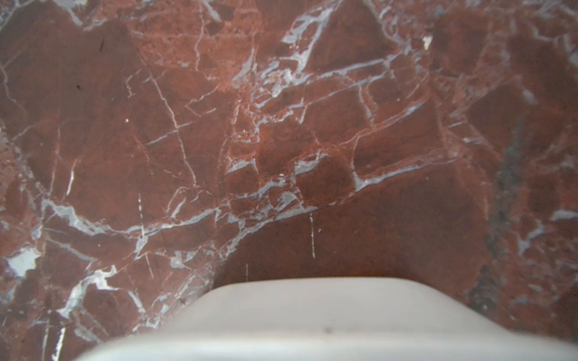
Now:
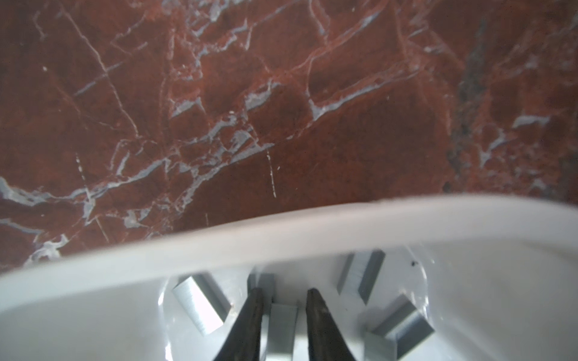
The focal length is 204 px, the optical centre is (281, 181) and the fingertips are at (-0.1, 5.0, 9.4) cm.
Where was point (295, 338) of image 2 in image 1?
out of view
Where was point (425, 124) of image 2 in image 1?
[463, 206]
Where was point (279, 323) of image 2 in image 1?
out of view
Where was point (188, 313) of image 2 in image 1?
out of view
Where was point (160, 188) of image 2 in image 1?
[208, 234]
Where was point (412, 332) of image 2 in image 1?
out of view
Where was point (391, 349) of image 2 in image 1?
out of view
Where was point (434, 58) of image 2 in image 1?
[472, 148]
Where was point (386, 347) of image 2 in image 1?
out of view
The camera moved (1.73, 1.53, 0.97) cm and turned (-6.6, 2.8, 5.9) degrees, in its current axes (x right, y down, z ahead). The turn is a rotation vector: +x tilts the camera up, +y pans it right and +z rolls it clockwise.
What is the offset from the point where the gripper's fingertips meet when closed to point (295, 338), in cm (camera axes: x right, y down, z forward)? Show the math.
Same point in image 1: out of view, so can't triangulate
Estimated depth ≈ 9.5 cm
Right of the camera ≈ 0.7 cm
Down from the camera ≈ 6.9 cm
Offset = (right, down, depth) - fingertips = (0.7, 6.9, 9.5) - (-0.1, 5.0, 9.4) = (0.8, 1.9, 0.1) cm
Would the fingertips close on that exact spot? maybe
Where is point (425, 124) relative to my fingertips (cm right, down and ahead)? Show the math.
Same point in image 1: (463, 206)
Lens distortion: small, but non-square pixels can throw off triangulation
Estimated depth ≈ 9.1 cm
Right of the camera ≈ 6.5 cm
Down from the camera ≈ -2.4 cm
Offset = (right, down, depth) - fingertips = (6.5, -2.4, 9.1) - (-0.1, 5.0, 9.4) = (6.6, -7.4, -0.3) cm
Would the fingertips close on that exact spot? no
